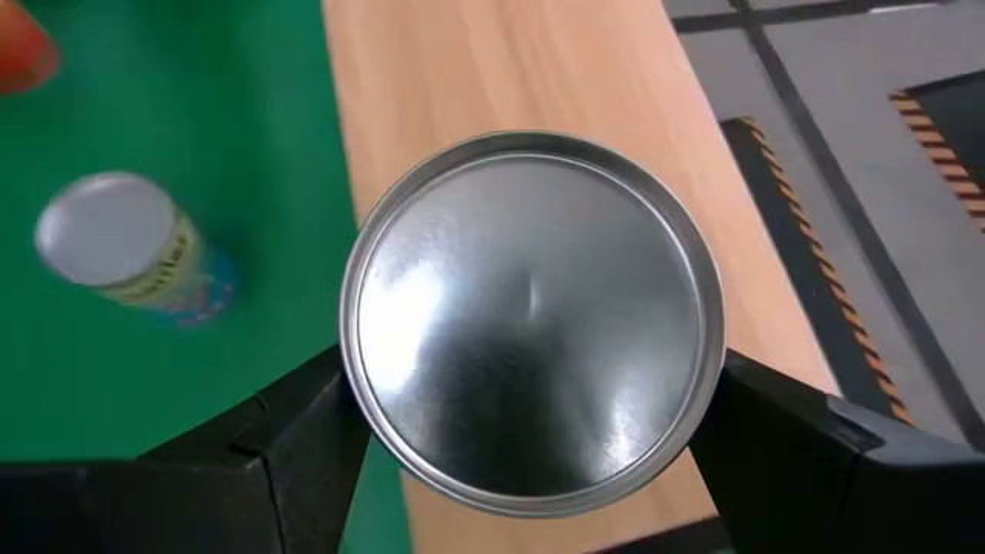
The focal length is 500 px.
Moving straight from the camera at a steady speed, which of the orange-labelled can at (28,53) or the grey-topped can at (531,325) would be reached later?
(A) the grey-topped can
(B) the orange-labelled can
B
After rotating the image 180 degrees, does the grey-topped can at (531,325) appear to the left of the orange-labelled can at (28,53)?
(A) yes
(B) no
A
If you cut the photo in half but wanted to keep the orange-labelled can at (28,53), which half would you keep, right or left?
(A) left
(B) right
A
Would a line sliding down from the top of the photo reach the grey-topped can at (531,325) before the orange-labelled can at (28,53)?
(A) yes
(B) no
B
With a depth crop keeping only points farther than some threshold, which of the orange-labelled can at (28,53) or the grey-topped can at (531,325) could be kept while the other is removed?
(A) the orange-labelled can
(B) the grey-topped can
A
